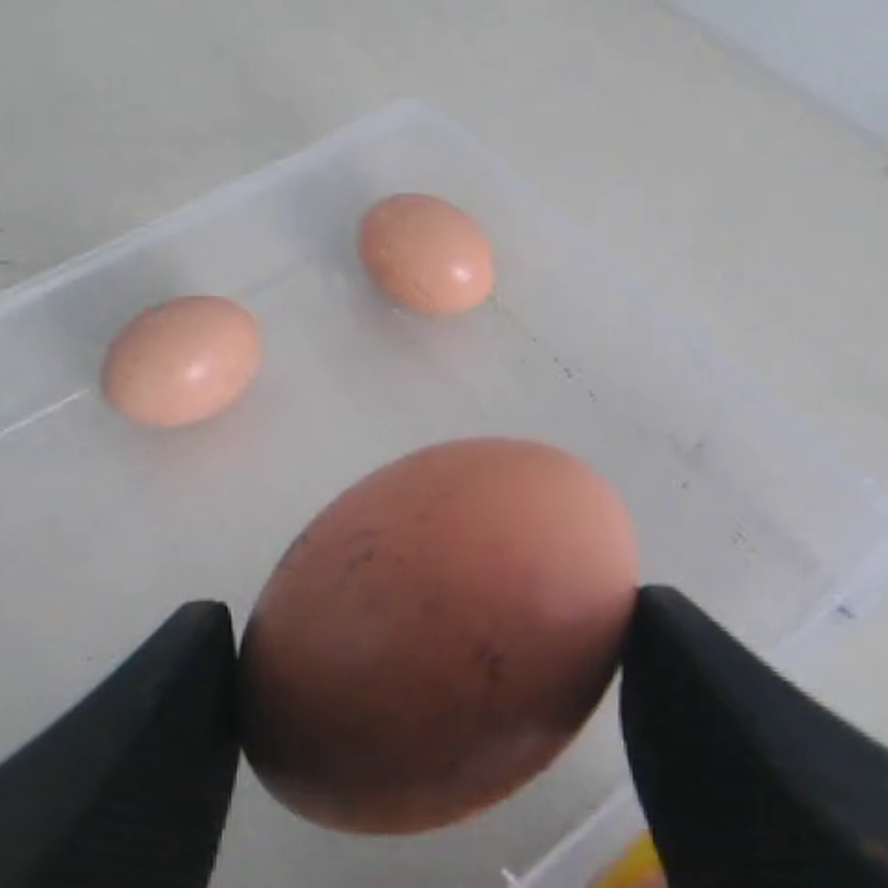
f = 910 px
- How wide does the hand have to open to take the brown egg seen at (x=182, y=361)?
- around 5.5 centimeters
